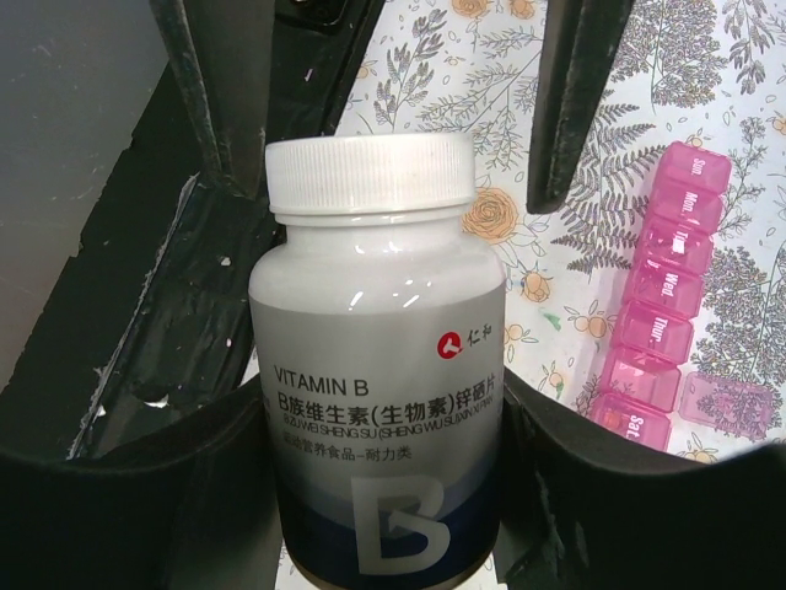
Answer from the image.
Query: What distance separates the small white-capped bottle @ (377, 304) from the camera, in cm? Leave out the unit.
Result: 7.4
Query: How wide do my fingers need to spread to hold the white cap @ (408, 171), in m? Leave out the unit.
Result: 0.011
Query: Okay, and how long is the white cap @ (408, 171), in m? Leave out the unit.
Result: 0.035
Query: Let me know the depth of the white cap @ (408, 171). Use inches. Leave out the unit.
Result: 3.0
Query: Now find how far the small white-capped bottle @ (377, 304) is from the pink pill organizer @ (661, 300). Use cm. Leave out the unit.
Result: 25.4
